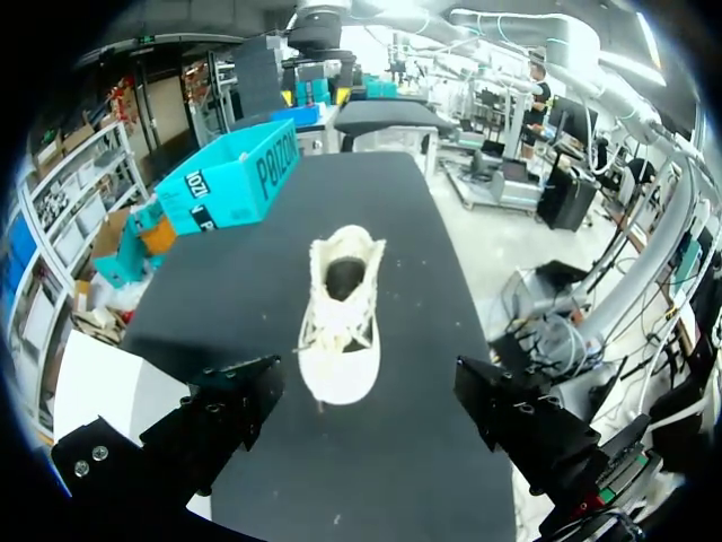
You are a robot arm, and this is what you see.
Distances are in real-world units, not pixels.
**The spot at (494, 443) is how far from the spot at (255, 388)?**
9.0cm

**How far does the spot at (410, 424) lie from the point of view of this shot?**
23.6cm

**Between the spot at (320, 421) and the spot at (255, 388), what's closest to the camera?**
the spot at (255, 388)

**Work out how far the spot at (454, 436) is from the camera's viewpoint.**
22.1cm

